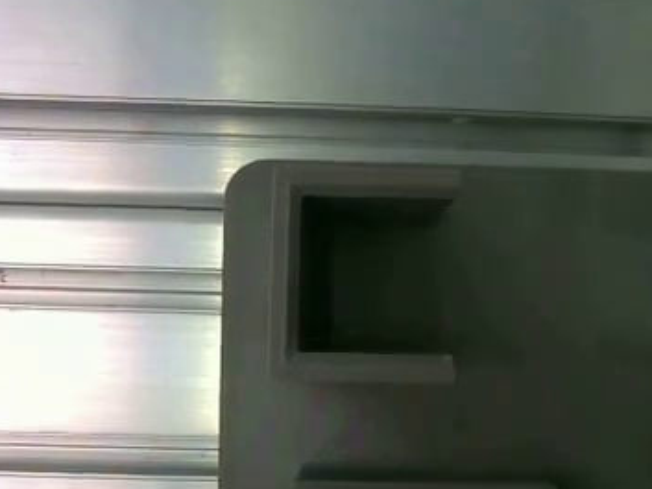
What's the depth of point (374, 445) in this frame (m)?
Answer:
0.163 meters
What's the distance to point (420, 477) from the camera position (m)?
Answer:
0.163 meters
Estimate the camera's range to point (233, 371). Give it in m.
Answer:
0.167 meters
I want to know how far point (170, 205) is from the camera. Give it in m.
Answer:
0.177 meters
